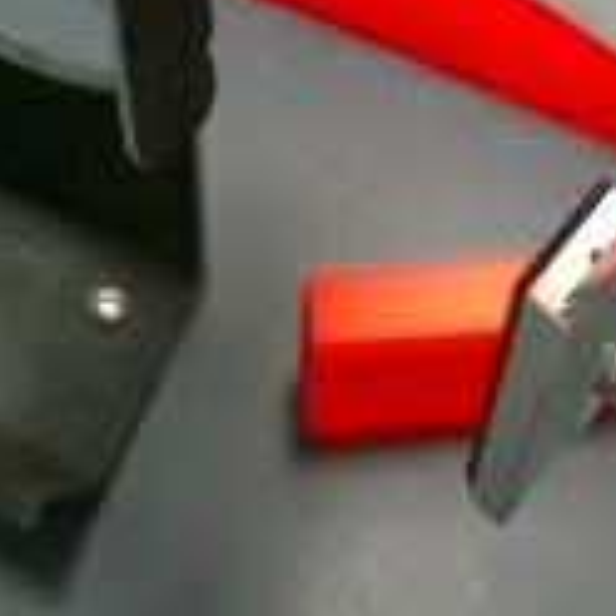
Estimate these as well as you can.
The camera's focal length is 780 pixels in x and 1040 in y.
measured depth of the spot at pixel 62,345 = 26.3 cm
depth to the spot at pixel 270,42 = 36.3 cm
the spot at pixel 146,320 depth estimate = 27.1 cm
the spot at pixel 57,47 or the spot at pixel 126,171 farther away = The spot at pixel 57,47
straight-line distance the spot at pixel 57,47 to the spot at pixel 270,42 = 9.6 cm
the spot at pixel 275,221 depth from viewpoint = 30.8 cm
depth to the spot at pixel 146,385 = 25.8 cm
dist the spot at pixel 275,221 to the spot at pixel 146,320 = 6.4 cm
